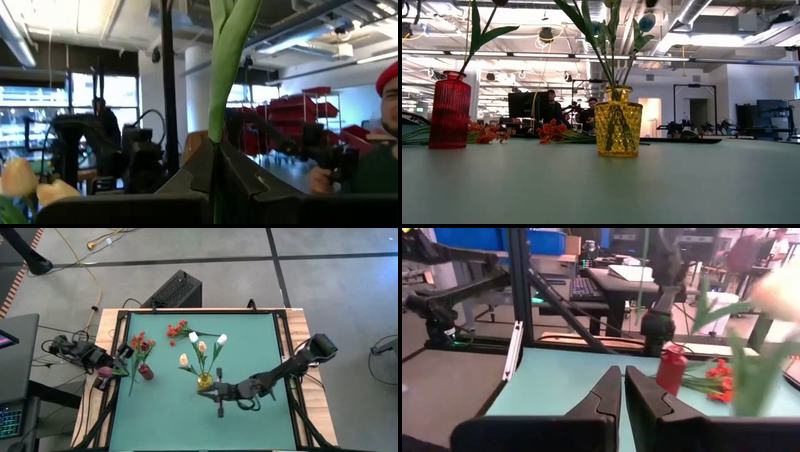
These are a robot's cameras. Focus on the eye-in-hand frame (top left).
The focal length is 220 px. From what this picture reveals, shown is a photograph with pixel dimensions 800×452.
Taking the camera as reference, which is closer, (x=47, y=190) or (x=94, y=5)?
(x=47, y=190)

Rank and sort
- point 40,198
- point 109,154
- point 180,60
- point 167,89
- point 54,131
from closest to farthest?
point 40,198
point 109,154
point 54,131
point 167,89
point 180,60

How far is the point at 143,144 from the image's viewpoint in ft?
1.430

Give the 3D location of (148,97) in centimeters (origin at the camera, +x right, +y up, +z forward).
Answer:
(-111.4, 31.4, 473.8)

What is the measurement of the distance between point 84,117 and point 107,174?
8.79 inches

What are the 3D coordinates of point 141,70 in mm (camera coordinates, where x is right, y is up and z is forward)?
(-1277, 911, 4796)

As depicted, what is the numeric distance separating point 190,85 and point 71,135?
402.0cm

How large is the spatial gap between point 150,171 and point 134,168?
0.099ft

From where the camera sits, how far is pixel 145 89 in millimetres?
4763

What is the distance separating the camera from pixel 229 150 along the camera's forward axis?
92mm

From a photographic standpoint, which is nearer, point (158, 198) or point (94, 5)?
point (158, 198)

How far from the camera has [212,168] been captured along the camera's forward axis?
0.246 feet

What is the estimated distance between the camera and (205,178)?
0.221ft

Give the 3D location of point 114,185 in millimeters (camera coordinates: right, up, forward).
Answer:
(-160, -138, 403)

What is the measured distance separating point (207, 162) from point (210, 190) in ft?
0.056

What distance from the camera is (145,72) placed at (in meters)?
4.801

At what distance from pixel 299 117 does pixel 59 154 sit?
5.310 meters

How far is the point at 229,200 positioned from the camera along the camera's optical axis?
0.267 feet

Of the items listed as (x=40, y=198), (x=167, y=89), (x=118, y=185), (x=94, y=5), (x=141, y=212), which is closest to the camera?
(x=141, y=212)

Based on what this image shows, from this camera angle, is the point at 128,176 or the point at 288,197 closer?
the point at 288,197

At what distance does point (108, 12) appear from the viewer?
3.405 meters

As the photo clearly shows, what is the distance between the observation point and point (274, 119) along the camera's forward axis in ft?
18.262

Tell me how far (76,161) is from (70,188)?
1.565 feet
